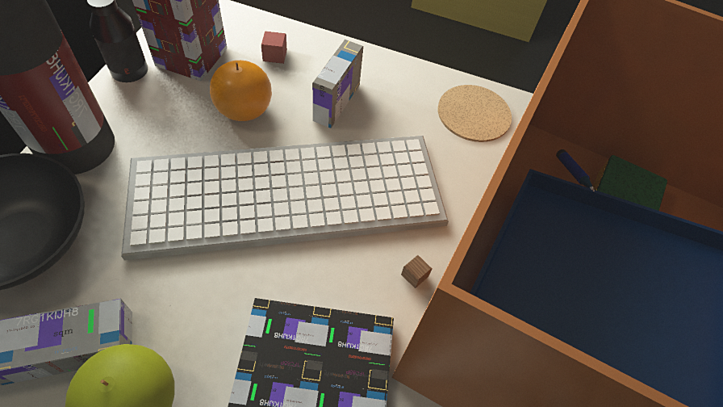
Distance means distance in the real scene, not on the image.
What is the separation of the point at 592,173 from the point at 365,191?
0.301m

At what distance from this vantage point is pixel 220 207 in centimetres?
56.8

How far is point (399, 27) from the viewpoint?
88.71 inches

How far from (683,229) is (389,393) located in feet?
1.169

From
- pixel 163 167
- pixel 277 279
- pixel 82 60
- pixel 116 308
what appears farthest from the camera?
pixel 82 60

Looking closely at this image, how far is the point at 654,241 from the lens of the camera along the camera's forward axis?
0.542 metres

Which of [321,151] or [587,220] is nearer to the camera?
[587,220]

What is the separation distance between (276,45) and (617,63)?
1.405 feet

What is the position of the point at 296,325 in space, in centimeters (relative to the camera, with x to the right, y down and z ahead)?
(-6.4, 12.1, 49.9)

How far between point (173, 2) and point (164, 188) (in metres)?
0.218

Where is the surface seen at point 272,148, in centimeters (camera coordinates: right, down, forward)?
(-10.9, -6.8, 61.9)

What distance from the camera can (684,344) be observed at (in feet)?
1.511

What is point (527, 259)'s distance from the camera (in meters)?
0.529

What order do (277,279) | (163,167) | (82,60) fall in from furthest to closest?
1. (82,60)
2. (163,167)
3. (277,279)

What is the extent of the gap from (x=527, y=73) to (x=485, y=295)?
1.873 m

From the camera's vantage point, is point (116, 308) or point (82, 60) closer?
point (116, 308)

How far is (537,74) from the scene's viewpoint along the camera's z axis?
2157 mm

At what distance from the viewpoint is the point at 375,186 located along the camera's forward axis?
0.596m

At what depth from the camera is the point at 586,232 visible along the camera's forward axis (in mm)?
552

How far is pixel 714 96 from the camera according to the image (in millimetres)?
541

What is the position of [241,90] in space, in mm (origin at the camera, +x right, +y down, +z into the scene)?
(-143, -134, 602)

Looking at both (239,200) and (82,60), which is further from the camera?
(82,60)

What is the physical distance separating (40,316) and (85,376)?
0.102 m
